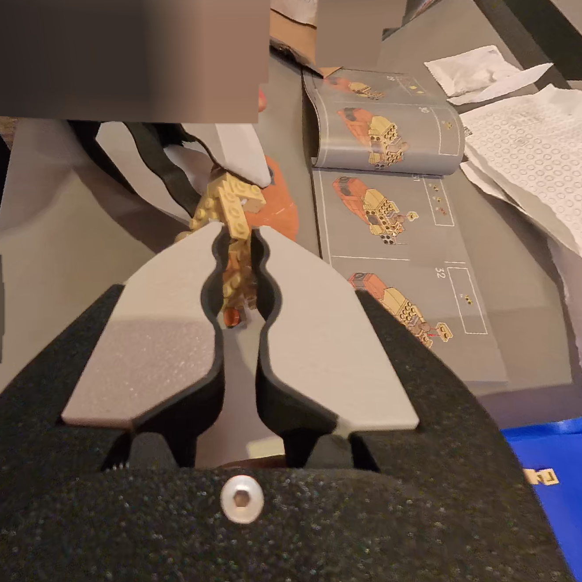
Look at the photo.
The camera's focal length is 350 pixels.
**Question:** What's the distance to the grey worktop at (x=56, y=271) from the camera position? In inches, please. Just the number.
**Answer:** 9.3

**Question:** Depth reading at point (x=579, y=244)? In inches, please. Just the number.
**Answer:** 12.8

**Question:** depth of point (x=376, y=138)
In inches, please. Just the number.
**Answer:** 12.0

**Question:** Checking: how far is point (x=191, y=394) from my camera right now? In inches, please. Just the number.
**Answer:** 2.7

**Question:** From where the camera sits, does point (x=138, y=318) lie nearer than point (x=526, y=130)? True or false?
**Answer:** True.

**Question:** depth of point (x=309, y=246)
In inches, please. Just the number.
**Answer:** 11.5

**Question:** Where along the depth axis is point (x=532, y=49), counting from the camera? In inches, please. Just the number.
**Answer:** 18.6

